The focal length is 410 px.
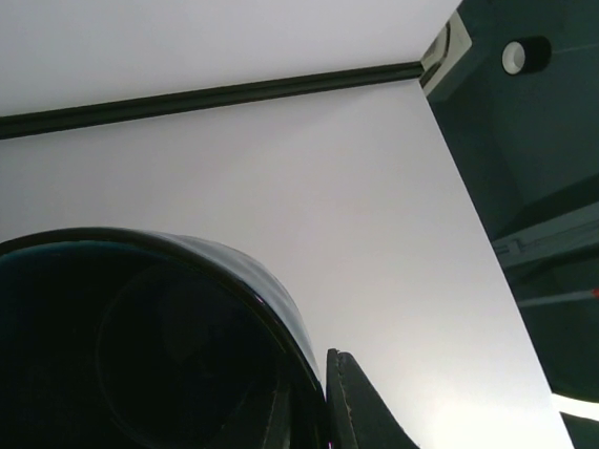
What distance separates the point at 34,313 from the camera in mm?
119

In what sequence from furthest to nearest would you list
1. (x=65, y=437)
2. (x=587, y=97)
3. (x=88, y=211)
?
(x=587, y=97), (x=88, y=211), (x=65, y=437)

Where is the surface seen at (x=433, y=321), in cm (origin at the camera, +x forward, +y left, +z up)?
(79.4, -26.1, -18.9)

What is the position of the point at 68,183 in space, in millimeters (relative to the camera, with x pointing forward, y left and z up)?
(757, 423, 76)

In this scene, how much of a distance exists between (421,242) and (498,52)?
7.770ft

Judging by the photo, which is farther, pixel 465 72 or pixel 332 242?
pixel 465 72

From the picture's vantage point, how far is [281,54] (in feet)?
2.609

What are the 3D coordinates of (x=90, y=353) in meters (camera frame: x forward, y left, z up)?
(0.142, 0.072, -0.045)

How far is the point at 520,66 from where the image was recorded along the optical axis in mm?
1885

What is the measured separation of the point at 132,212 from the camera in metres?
0.762

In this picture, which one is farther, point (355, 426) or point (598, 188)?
point (598, 188)

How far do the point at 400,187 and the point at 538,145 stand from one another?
2279 millimetres

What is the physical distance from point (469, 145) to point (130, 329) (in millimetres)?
3266

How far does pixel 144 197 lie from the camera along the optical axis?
30.47 inches

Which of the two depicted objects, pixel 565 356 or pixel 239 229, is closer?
pixel 239 229

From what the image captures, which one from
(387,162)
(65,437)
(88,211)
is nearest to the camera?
(65,437)

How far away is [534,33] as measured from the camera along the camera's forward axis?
2480 mm

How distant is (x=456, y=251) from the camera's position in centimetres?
85.0

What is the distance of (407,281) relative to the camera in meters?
0.812

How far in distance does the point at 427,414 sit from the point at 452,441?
0.211ft

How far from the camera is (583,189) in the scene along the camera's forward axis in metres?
2.458

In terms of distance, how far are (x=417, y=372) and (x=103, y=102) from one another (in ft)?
2.558

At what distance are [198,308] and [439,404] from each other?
728 mm
